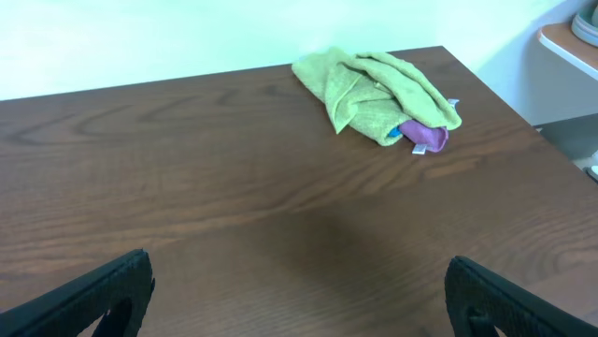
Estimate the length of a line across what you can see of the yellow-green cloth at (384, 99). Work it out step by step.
True size: about 31.5 cm
Edges: (296, 75), (461, 120)
Size in the image = sqrt((461 - 296)^2 + (120 - 75)^2) = 171 px
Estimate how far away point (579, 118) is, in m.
1.332
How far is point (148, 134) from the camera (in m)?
0.499
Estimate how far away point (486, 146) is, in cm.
52.4
